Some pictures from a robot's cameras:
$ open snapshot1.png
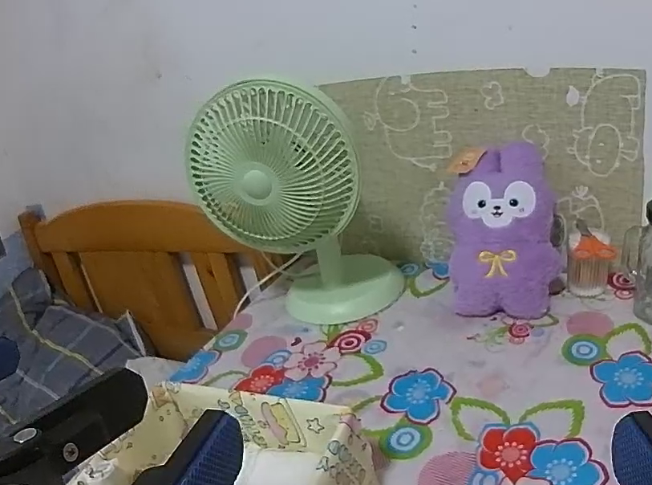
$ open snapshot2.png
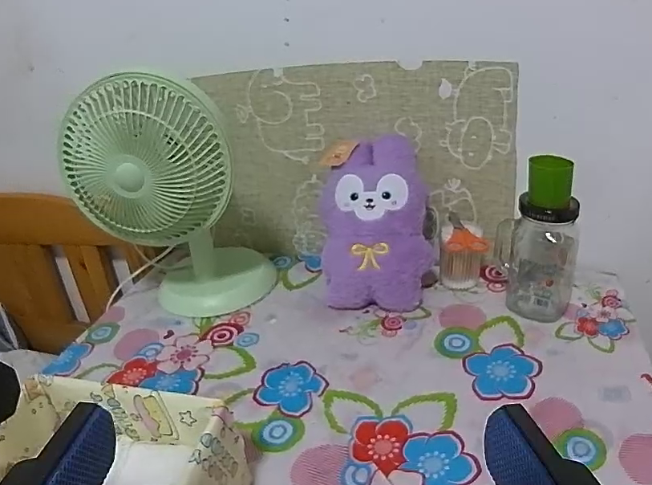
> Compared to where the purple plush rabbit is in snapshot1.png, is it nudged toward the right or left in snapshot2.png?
left
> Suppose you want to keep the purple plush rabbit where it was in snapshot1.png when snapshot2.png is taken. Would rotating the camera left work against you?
no
